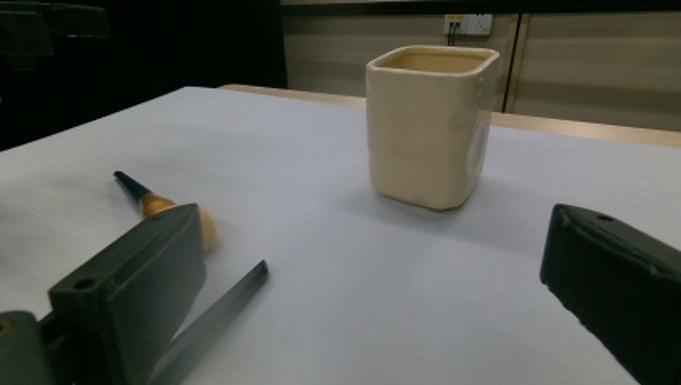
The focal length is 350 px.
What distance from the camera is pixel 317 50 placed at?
1.651 meters

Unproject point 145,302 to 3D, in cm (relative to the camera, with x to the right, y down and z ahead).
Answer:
(-3.6, 2.0, 6.4)

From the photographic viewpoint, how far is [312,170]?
0.348 m

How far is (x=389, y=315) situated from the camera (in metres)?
0.198

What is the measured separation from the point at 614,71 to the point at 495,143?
117.6cm

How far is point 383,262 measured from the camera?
234mm

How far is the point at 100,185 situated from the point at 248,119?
0.200 m

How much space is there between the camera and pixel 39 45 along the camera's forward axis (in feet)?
0.675

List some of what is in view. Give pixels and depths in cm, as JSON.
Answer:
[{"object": "cup", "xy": [429, 122], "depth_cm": 23.4}]

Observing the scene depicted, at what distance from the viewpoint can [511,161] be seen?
334 mm

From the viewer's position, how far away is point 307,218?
0.281m

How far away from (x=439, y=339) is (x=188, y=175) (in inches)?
11.40

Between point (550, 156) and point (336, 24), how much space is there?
1412 millimetres

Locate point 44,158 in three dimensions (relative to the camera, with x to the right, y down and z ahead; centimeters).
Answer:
(-36.5, -4.2, 42.7)

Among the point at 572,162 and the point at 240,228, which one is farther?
the point at 572,162

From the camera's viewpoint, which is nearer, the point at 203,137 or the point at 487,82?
the point at 487,82

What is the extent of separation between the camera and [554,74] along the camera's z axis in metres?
1.272
